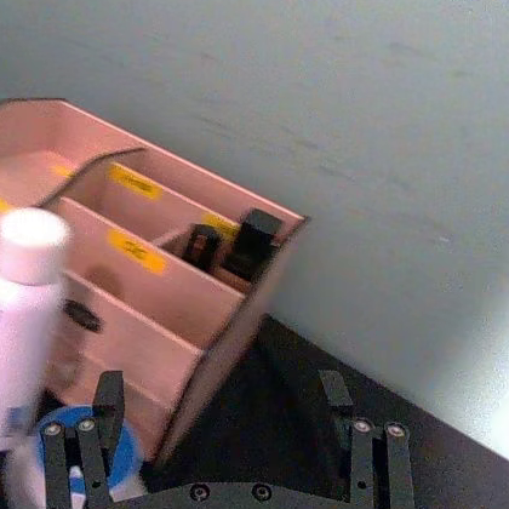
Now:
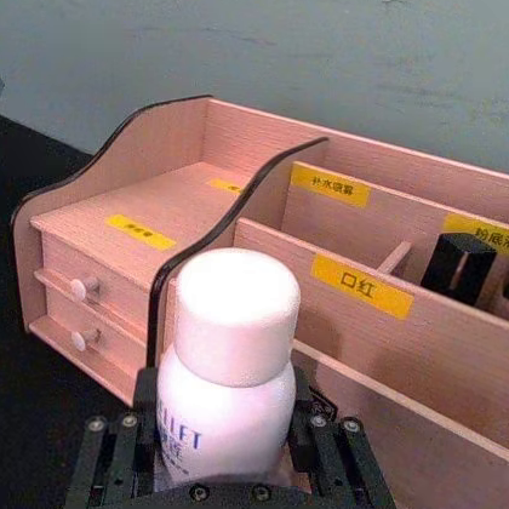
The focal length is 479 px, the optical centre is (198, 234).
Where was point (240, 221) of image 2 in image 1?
[63, 198]
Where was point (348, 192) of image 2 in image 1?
[145, 189]
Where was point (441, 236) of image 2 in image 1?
[196, 226]
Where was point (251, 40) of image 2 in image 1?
[105, 58]
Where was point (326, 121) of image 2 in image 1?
[151, 134]
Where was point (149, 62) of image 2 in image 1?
[18, 55]
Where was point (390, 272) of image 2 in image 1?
[160, 245]
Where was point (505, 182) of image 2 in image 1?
[249, 197]
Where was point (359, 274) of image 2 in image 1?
[135, 243]
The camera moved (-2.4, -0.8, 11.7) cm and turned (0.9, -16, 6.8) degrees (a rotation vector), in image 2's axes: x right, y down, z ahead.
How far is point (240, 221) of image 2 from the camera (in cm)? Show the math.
Match in image 1: (63, 198)
Lens distortion: small
Without the rotation = (63, 198) rotated by (-0.9, 16, -6.8) degrees = (197, 215)
Disparity in x = 197 - 240 = -43 px
Pixels from centre = 197 - 198 = -1 px
Depth = (focal length * move right - pixels from centre * move ahead) / disparity = (479 * (-2.4) - (-1) * 11.7) / (-43) = (-1149.6 - (-11.7)) / (-43) = -1137.9 / (-43) = 26.5 cm
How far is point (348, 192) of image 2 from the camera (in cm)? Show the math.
Match in image 1: (145, 189)
Lens distortion: small
Without the rotation = (145, 189) rotated by (-0.9, 16, -6.8) degrees = (275, 195)
Disparity in x = 275 - 348 = -73 px
Pixels from centre = 275 - 198 = 77 px
Depth = (focal length * move right - pixels from centre * move ahead) / disparity = (479 * (-2.4) - 77 * 11.7) / (-73) = (-1149.6 - 900.9) / (-73) = -2050.5 / (-73) = 28.1 cm
